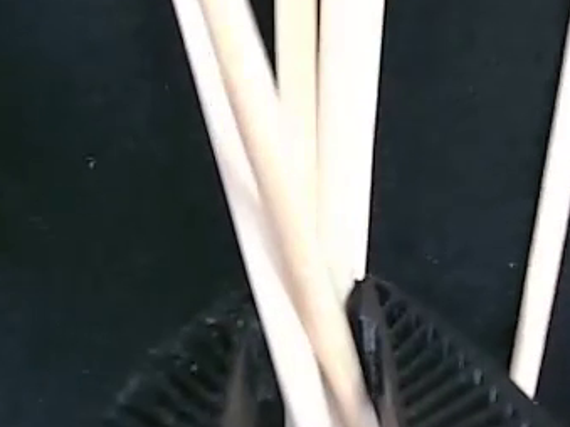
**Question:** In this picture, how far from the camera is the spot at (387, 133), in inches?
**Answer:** 5.7 in

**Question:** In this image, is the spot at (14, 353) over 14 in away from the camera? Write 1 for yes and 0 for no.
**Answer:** 0

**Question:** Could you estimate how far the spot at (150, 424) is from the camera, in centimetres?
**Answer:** 9.9 cm

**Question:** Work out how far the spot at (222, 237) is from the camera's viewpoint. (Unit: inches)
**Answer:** 6.0 in

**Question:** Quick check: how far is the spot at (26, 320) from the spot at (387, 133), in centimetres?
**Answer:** 8.1 cm

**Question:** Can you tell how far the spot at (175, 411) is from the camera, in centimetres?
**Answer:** 10.1 cm

